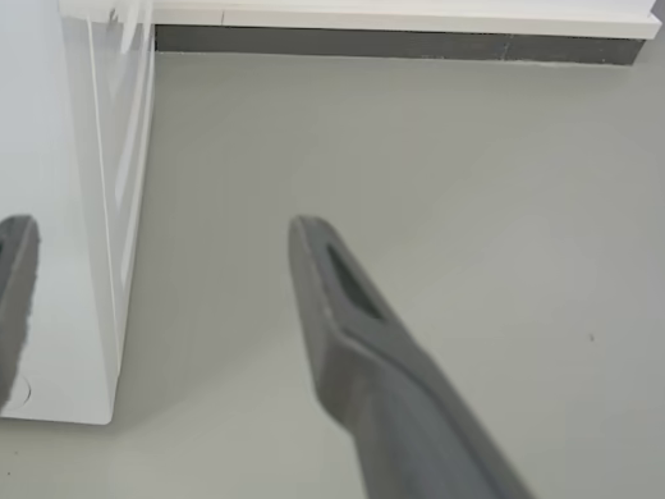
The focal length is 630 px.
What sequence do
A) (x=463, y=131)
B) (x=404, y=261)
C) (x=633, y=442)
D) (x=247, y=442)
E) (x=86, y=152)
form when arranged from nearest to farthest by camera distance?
(x=86, y=152), (x=247, y=442), (x=633, y=442), (x=404, y=261), (x=463, y=131)

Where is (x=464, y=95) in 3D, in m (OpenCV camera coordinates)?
(0.172, -0.210, 0.911)

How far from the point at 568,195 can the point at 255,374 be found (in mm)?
434

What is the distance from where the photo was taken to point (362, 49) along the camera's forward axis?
93.4 centimetres

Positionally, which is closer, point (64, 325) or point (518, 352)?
point (64, 325)

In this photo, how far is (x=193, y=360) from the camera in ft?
1.87

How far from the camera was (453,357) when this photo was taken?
2.047ft

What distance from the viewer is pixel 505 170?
0.81 m

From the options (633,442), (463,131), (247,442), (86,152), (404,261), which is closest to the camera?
(86,152)

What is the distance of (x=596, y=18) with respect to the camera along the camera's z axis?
948mm

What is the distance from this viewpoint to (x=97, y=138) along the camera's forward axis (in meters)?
0.32

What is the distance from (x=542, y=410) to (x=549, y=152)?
0.36m

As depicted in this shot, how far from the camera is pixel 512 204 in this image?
0.78 metres

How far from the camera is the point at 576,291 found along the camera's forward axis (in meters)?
0.70

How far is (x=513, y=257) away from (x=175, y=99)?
44.8 cm

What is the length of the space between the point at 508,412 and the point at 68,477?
0.37 m

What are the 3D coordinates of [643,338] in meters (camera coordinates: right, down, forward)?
(0.276, 0.079, 0.677)

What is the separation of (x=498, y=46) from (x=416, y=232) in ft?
1.26

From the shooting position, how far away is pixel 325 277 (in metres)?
0.10

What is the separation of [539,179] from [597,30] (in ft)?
0.94

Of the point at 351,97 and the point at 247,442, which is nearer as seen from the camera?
the point at 247,442

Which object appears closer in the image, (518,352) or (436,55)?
(518,352)

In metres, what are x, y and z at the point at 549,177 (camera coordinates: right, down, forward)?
(0.242, -0.087, 0.818)
